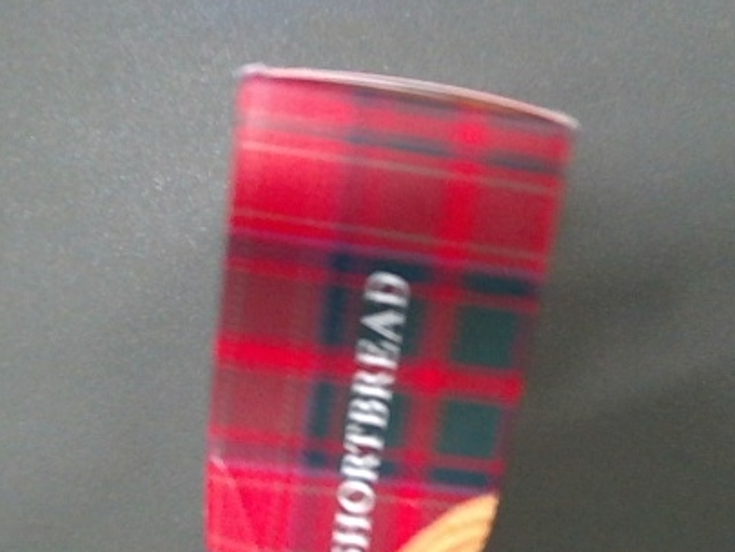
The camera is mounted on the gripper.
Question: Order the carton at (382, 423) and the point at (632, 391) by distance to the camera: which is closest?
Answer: The carton at (382, 423)

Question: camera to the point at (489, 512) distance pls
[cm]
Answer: 9.2 centimetres

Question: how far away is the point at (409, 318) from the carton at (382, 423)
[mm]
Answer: 14 millimetres

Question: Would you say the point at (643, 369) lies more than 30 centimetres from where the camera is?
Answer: No

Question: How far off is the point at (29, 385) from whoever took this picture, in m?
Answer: 0.194 metres

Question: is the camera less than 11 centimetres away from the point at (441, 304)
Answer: Yes

